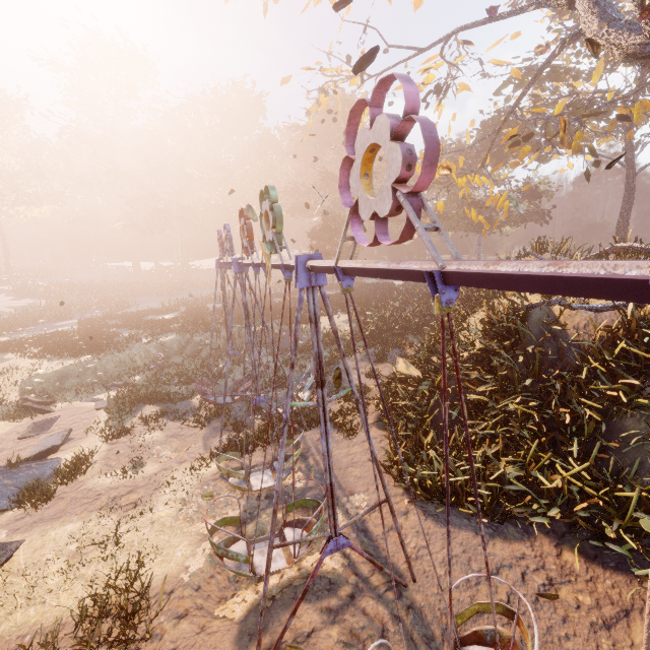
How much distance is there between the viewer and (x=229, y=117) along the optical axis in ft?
200

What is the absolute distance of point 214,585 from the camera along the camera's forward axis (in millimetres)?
6805

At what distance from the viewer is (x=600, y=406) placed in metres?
7.01

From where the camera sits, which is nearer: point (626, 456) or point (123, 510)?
point (626, 456)

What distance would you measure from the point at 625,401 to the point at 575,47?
120 feet

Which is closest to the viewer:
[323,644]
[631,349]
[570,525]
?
[323,644]

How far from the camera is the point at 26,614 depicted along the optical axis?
6207 mm

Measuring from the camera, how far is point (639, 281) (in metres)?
1.11

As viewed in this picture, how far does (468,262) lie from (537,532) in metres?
7.94

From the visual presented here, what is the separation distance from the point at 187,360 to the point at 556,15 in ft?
144

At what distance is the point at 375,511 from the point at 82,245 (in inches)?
2791

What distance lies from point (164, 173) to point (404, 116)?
66.0 meters

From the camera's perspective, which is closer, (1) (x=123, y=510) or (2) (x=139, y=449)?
(1) (x=123, y=510)

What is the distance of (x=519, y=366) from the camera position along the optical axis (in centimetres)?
888

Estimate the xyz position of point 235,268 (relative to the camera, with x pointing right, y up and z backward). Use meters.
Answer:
(-2.66, 1.67, -9.60)

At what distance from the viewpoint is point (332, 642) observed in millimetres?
5363

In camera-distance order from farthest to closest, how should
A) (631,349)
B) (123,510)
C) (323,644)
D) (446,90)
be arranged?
1. (446,90)
2. (123,510)
3. (631,349)
4. (323,644)

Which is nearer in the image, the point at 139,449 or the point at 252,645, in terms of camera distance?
the point at 252,645

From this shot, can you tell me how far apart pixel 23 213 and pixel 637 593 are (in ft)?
253

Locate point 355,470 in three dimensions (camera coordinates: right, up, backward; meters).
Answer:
(0.91, -4.26, -9.50)

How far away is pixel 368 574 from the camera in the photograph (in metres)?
6.64

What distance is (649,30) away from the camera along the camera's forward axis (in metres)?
8.53

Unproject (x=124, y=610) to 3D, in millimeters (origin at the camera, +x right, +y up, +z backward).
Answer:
(-3665, -5223, -5938)
